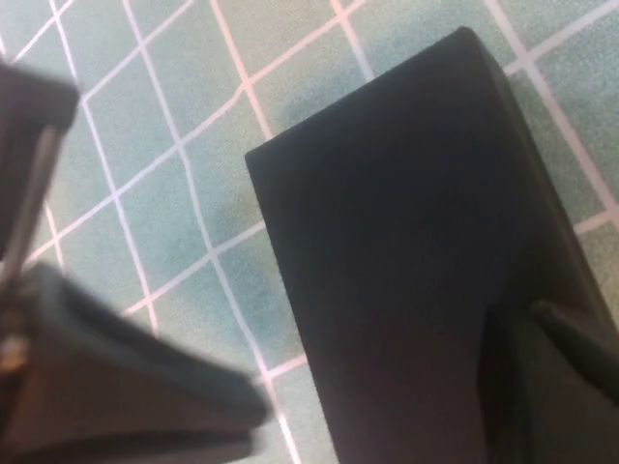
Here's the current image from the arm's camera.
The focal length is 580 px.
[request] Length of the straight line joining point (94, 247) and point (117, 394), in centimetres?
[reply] 16.2 centimetres
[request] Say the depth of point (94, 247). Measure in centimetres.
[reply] 28.2 centimetres
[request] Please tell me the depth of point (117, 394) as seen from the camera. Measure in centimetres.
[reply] 13.5 centimetres
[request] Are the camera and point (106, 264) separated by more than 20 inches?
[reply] No
